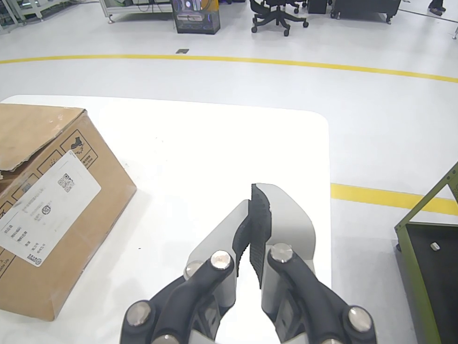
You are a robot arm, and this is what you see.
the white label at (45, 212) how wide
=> My estimate is 0.069 m.
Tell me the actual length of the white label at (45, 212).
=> I'd guess 0.128 m.
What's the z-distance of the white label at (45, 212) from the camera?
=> 0.255 m from the camera.
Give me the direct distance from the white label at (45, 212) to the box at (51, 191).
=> About 0.025 m, straight-line.
